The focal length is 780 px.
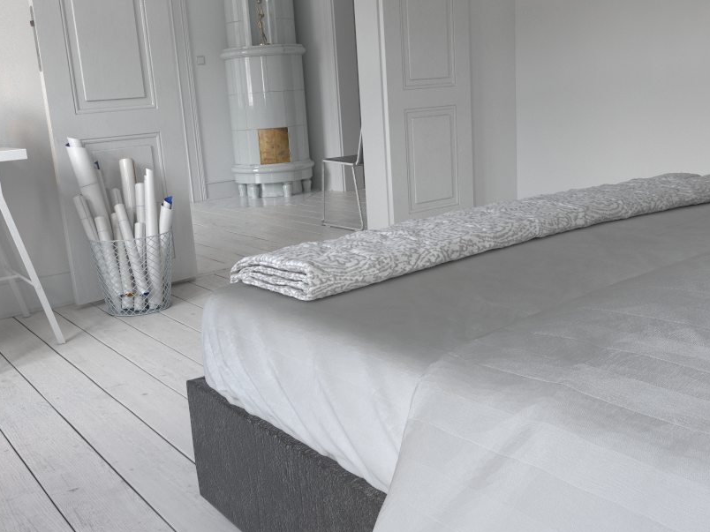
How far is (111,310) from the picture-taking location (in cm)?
355

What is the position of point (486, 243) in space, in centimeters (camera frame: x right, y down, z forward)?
(26, -4, 159)

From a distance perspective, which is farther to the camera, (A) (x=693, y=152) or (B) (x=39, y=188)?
(A) (x=693, y=152)

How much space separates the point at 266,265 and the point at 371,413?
0.52 metres

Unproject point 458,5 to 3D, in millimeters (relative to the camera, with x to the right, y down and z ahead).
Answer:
(628, -1580, 4822)

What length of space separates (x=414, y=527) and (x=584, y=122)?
14.3 feet

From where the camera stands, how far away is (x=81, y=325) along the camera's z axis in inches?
131

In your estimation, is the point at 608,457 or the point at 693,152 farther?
the point at 693,152

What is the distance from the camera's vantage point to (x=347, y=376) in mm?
1181

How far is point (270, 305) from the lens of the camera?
1.44 meters

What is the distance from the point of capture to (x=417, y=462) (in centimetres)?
98

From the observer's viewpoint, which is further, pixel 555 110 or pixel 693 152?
pixel 555 110

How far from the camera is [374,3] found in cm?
456

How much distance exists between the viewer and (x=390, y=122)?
464 cm

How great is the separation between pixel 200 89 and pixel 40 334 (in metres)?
4.39

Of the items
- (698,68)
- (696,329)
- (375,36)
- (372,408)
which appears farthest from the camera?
(375,36)

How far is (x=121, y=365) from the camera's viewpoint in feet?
9.13

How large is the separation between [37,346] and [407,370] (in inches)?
94.8

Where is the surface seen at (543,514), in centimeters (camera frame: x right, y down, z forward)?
(20, 26, 82)

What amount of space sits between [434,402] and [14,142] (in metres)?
3.05

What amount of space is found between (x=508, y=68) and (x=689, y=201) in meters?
3.43

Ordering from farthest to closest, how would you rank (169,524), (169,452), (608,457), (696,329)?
(169,452) → (169,524) → (696,329) → (608,457)

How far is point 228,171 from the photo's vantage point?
747 centimetres
